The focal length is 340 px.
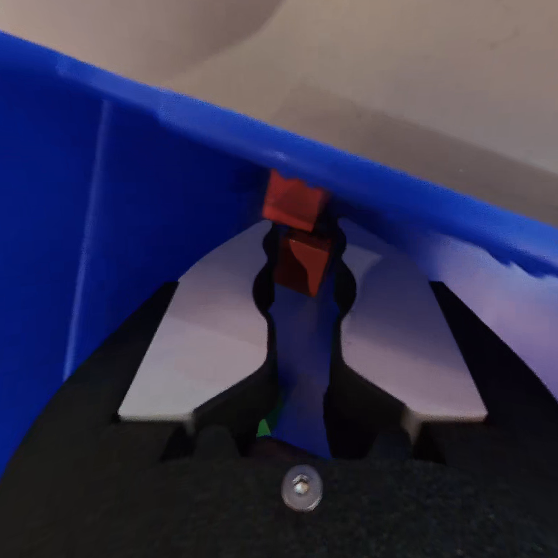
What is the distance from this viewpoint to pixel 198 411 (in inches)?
2.62

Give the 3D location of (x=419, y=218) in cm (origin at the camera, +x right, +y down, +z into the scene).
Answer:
(1.7, -0.8, 4.0)

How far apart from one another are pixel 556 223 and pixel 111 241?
15.1 centimetres

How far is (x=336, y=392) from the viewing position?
0.08 m

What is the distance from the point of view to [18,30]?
16.2cm

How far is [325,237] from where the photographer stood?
13.2 cm

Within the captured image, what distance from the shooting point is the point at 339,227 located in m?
0.12

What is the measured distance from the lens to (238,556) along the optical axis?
0.153ft

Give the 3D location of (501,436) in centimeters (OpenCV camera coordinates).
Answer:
(3.9, 2.7, 5.8)

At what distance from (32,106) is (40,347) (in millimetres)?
60

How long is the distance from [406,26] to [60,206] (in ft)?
0.41

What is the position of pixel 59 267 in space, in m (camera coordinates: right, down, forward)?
(-0.051, -0.003, 0.086)

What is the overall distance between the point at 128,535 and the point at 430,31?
0.504ft

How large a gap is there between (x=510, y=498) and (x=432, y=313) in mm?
39

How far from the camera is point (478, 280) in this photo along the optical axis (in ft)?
0.44

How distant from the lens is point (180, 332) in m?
0.08

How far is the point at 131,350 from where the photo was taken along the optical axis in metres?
0.08
